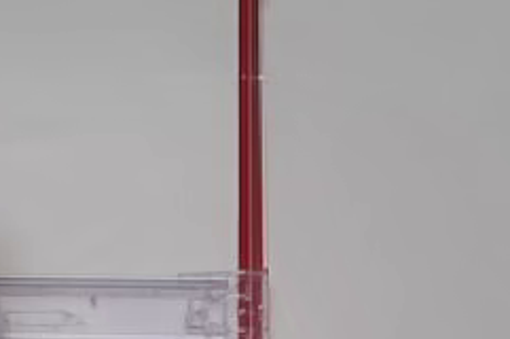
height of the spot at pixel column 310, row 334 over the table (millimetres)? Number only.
0
